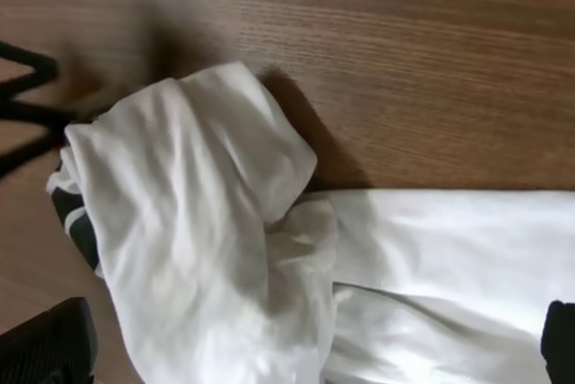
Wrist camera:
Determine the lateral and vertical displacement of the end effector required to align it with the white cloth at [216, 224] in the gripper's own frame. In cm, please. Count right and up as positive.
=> (-5.3, -5.3)
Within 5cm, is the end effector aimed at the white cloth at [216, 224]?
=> no
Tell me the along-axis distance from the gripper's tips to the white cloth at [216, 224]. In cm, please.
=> 11.4
